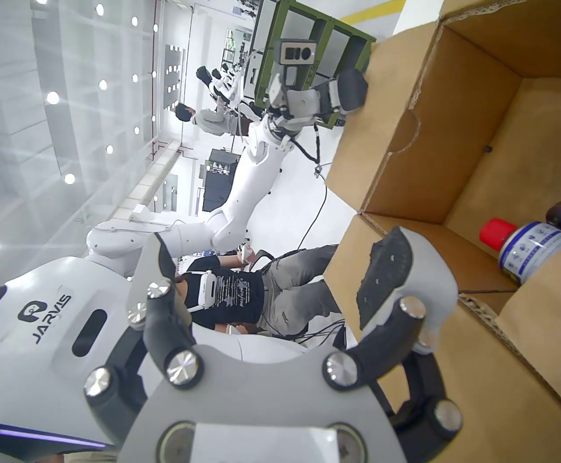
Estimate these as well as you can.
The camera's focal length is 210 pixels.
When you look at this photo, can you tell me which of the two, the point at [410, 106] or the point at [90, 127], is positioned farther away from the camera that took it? the point at [90, 127]
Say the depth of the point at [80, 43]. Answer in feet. approx. 9.7 ft
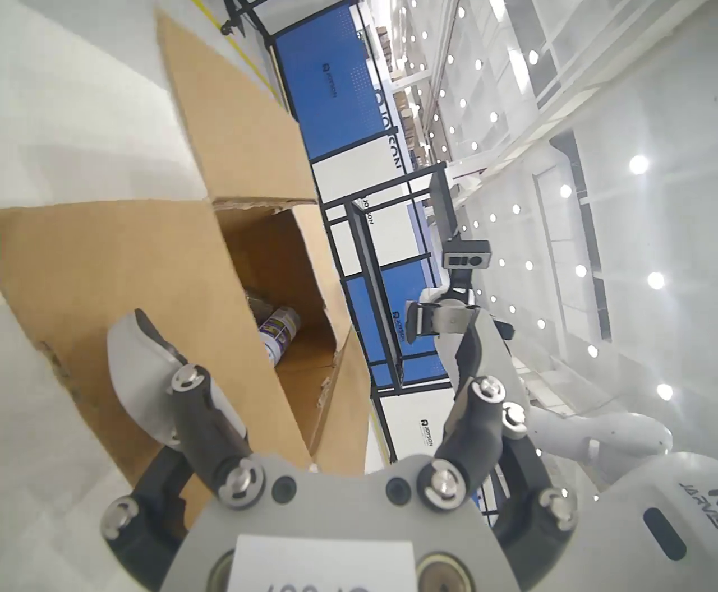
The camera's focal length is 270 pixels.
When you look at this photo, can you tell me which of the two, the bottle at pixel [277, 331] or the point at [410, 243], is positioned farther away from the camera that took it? the point at [410, 243]
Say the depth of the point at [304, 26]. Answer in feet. approx. 9.3 ft
